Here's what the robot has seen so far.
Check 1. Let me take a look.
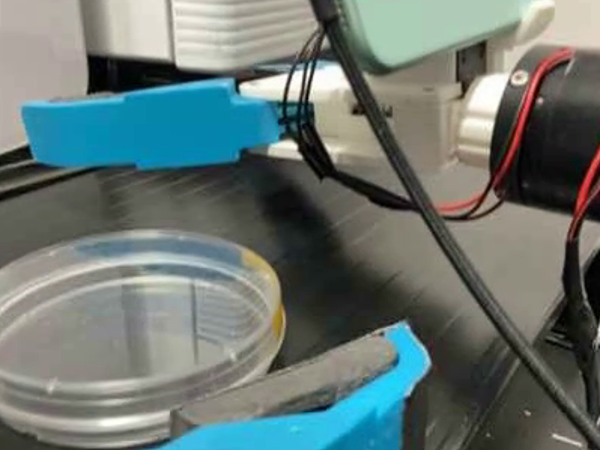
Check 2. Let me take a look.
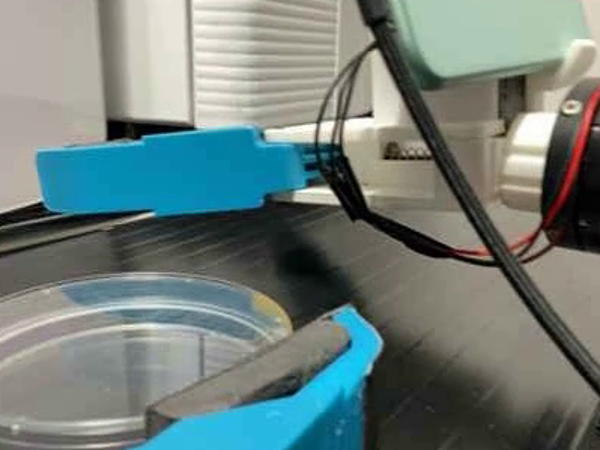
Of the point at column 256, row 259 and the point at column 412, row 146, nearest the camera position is the point at column 412, row 146.
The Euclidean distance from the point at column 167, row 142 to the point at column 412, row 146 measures 9.7cm.
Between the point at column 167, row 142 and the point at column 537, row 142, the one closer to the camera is the point at column 537, row 142.
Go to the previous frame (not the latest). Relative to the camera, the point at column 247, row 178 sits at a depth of 39.3cm.
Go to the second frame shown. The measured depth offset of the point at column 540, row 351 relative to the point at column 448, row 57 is 6.6cm.
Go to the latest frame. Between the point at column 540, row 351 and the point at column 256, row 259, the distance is 14.6cm.
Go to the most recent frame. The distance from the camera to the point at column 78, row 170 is 28.5cm.
